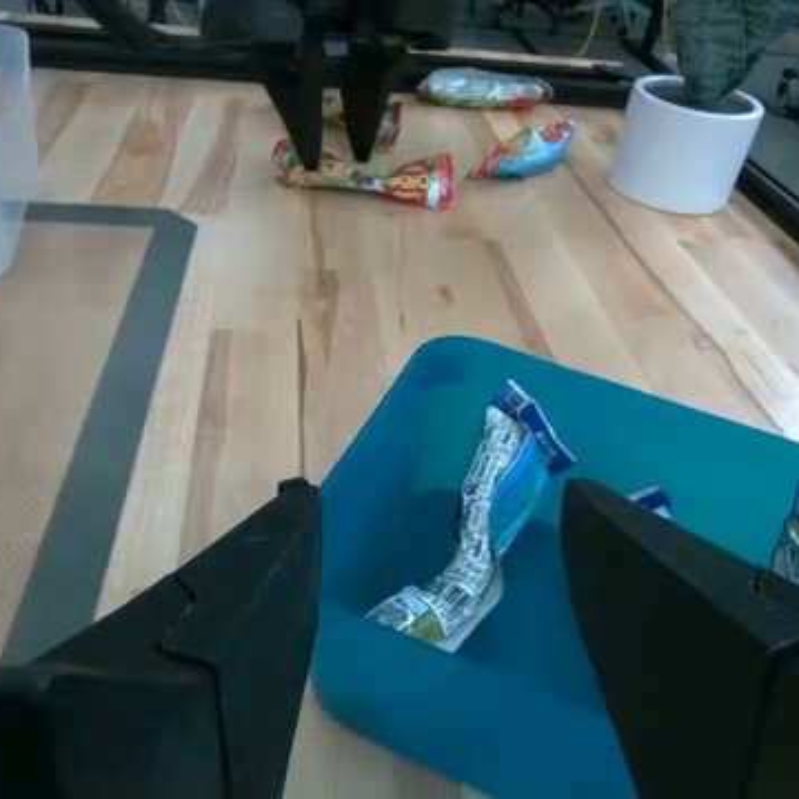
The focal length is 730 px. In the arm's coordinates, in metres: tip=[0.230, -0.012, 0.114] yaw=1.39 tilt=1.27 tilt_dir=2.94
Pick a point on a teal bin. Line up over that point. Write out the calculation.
Teal bin: pixel (489, 711)
Going straight down, the gripper lands: below the image
Gap right in the image ≈ 0.019 m
Gap up in the image ≈ 0.017 m
Image right, in the arm's axes = (cos(yaw), sin(yaw)) = (cos(1.39), sin(1.39)) = (0.180, 0.984)
Image up, in the arm's axes = (-sin(yaw), cos(yaw)) = (-0.984, 0.180)
Move = gap right * image right + gap up * image up = 0.019 * (0.180, 0.984) + 0.017 * (-0.984, 0.180) = (-0.013, 0.022) m
Target = tip + move = (0.230, -0.012) + (-0.013, 0.022) = (0.217, 0.010) m
Distance to move = sqrt((-0.013)^2 + 0.022^2) = 0.026 m
Lined up already (within 0.02 m)? 0.026 >= 0.02, so no
